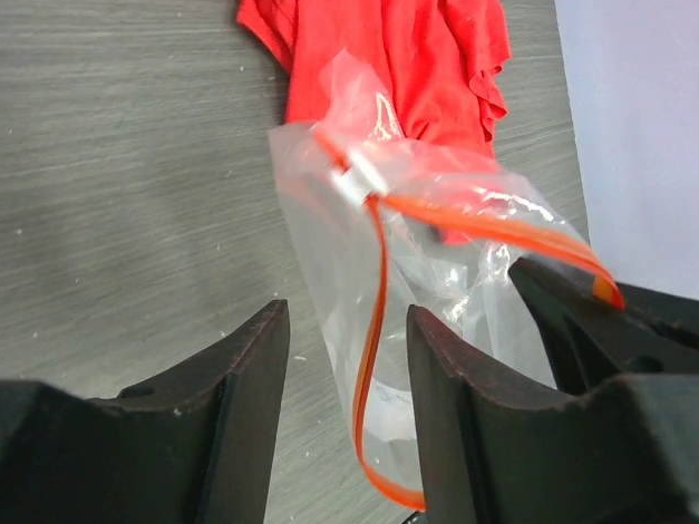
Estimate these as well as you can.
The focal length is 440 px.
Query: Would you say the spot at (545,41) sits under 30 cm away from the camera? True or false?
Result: False.
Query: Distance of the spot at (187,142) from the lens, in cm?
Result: That's 26.8 cm.
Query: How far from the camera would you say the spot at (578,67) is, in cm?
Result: Depth: 55.4 cm.
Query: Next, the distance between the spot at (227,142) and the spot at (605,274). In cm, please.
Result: roughly 23.0 cm
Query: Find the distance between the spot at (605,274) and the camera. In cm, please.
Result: 14.8 cm or so.
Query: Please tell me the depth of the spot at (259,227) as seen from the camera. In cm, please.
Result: The depth is 29.6 cm.
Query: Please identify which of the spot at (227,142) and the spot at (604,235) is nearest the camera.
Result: The spot at (227,142), by the look of it.
